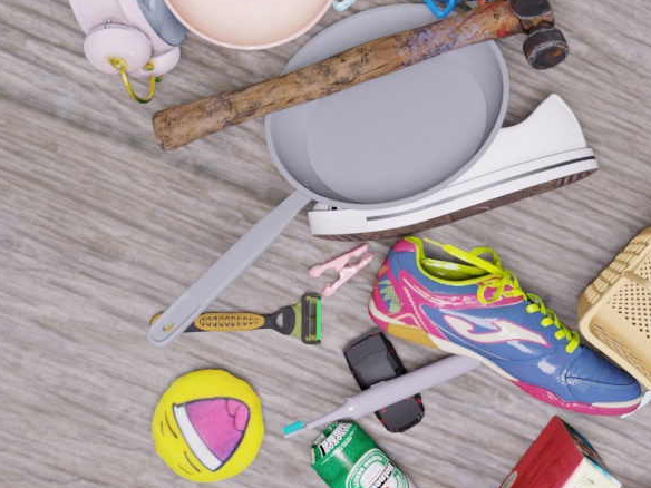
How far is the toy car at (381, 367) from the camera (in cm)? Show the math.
Opposite edges: (358, 336), (410, 428)
Real size: about 9.1 cm
Apparent size = sqrt((410 - 358)^2 + (428 - 336)^2) = 106 px
Focal length: about 1020 px
Depth = focal length * real size / apparent size = 1020 * 9.1 / 106 = 87.6 cm
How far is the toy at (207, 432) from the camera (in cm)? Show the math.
Opposite edges: (207, 368), (207, 482)
Real size: about 9.6 cm
Apparent size = 482 - 368 = 114 px
Depth = focal length * real size / apparent size = 1020 * 9.6 / 114 = 85.9 cm
